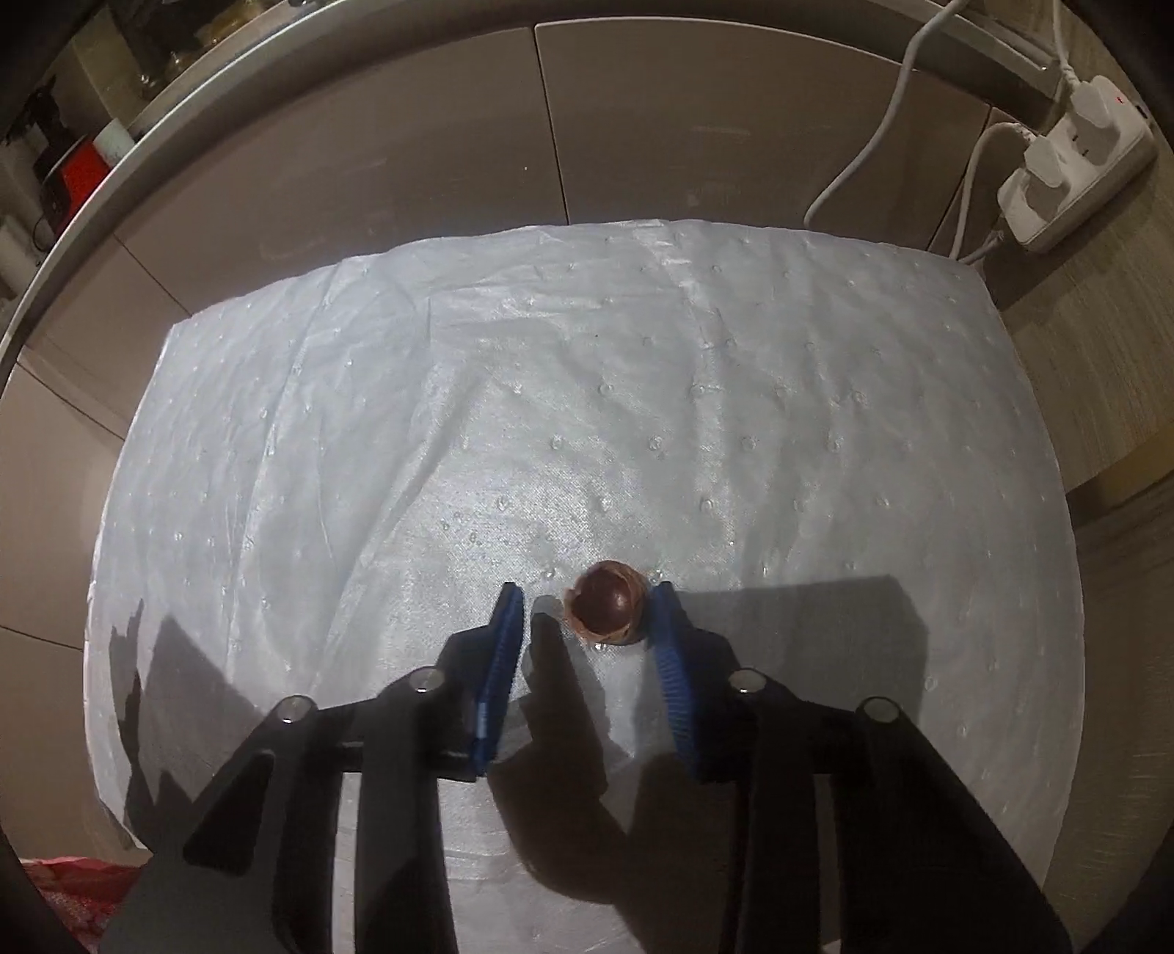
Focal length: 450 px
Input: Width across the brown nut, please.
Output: 0.022 m
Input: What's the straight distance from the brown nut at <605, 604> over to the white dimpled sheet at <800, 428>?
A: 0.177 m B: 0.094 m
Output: B: 0.094 m
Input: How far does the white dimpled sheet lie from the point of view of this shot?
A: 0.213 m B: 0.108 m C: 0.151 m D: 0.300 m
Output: C: 0.151 m
